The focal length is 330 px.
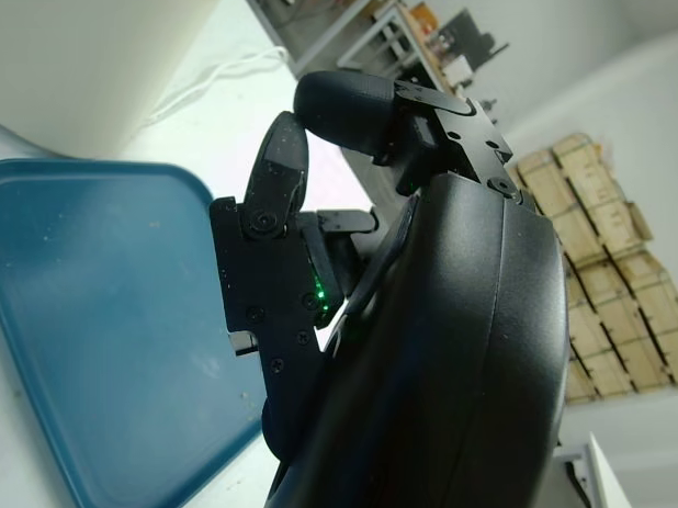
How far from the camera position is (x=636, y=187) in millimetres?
2637

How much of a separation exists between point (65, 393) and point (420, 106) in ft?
0.767

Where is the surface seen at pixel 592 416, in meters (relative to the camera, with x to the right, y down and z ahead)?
(2.150, 1.375, 2.810)

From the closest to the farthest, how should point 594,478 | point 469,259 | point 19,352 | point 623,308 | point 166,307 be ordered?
point 469,259 → point 19,352 → point 166,307 → point 594,478 → point 623,308

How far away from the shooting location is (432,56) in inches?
106.42

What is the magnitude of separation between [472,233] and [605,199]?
10.784ft

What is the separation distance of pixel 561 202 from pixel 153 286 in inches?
126.91

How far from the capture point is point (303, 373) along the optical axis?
7.1cm

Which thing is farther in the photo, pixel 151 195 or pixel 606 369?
pixel 606 369

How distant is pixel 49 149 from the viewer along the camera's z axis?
0.224 metres

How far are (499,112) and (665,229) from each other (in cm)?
165.2

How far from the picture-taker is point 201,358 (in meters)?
0.249

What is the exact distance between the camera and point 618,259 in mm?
2638

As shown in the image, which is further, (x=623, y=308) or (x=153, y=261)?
(x=623, y=308)

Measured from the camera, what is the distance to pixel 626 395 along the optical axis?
2645 mm

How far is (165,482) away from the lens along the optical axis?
0.203 m

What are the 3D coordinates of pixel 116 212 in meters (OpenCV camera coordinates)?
(-0.167, -0.031, 0.245)

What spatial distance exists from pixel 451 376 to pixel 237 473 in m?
0.249

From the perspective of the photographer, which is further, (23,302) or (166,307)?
(166,307)

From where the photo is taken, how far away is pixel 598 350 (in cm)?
267.4

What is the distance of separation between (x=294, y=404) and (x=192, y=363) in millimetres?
207

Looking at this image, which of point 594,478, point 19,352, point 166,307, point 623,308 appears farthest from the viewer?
point 623,308

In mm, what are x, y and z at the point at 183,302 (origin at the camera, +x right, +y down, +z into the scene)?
(-121, 38, 256)
